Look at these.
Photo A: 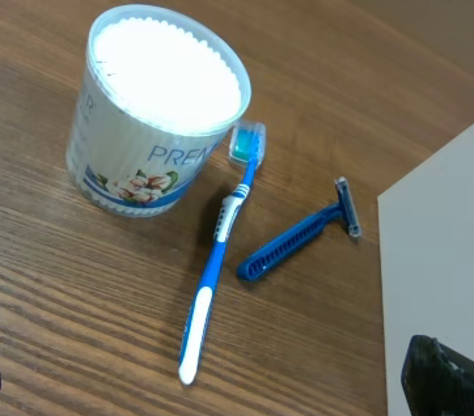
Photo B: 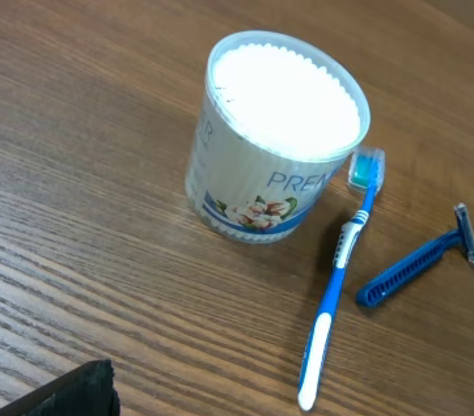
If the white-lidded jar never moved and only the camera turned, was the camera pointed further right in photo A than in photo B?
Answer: yes
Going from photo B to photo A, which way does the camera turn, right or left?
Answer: right
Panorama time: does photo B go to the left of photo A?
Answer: yes
